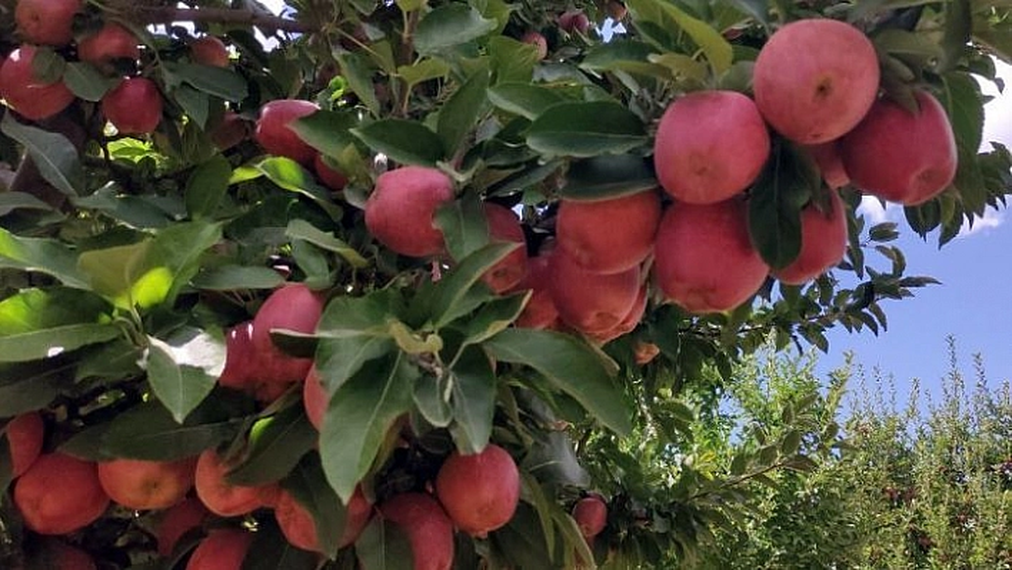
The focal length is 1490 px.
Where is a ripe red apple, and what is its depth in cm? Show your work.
Position in the image: (815, 79)
Endpoints: (766, 120), (865, 36)
Size in pixels = sqrt((865 - 766)^2 + (120 - 36)^2) = 130 px
True size ≈ 7.4 cm
Distance = focal length * true size / size in pixels = 1490 * 7.4 / 130 = 84.8 cm
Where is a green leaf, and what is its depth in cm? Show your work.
Position in the image: (566, 370)
Endpoints: (503, 330), (629, 413)
Size in pixels = sqrt((629 - 503)^2 + (413 - 330)^2) = 151 px
True size ≈ 8.9 cm
Distance = focal length * true size / size in pixels = 1490 * 8.9 / 151 = 87.8 cm
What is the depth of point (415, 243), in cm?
99.4
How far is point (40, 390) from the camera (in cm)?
98.8
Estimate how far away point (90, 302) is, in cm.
96.6
